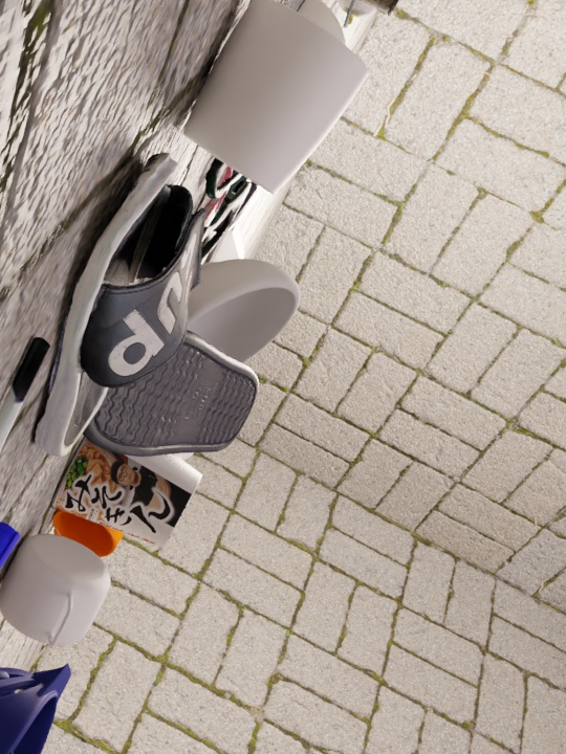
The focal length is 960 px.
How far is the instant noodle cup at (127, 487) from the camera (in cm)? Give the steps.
Edges: (70, 466), (184, 508)
Actual size across the view: about 12.6 cm
Apparent size = sqrt((184 - 70)^2 + (508 - 466)^2) = 121 px
Distance from the camera = focal length * actual size / apparent size = 960 * 12.6 / 121 = 100.0 cm
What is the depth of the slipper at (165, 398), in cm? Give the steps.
Edges: (193, 334), (121, 453)
Actual size across the view: about 12.1 cm
Apparent size = sqrt((193 - 121)^2 + (453 - 334)^2) = 139 px
Distance from the camera = focal length * actual size / apparent size = 960 * 12.1 / 139 = 83.6 cm
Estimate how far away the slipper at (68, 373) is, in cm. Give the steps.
Edges: (156, 155), (60, 456)
Actual size across the view: about 19.1 cm
Apparent size = sqrt((156 - 60)^2 + (456 - 155)^2) = 316 px
Distance from the camera = focal length * actual size / apparent size = 960 * 19.1 / 316 = 58.0 cm
